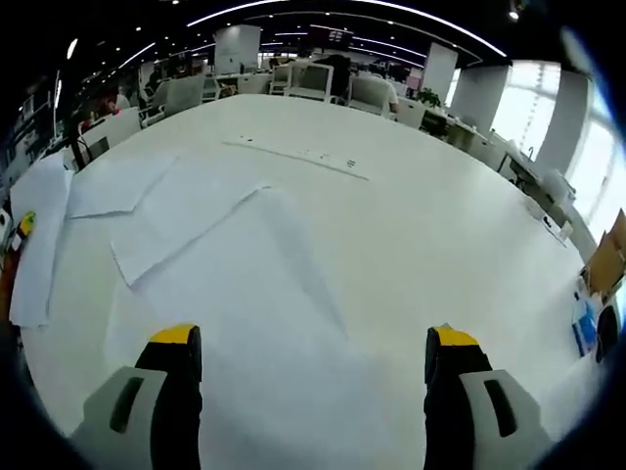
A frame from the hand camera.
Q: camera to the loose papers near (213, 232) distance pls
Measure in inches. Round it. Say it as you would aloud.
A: Eight inches.
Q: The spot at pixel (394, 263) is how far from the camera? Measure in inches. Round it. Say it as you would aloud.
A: Eight inches.
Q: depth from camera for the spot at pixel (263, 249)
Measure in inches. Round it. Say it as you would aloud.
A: Seven inches.
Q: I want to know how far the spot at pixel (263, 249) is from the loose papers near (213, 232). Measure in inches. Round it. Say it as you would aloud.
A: Two inches.
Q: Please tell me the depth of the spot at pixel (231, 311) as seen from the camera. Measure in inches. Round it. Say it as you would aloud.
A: Six inches.
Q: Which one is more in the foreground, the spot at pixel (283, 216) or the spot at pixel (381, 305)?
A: The spot at pixel (381, 305).
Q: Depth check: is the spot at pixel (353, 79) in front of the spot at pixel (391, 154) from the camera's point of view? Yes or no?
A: No.
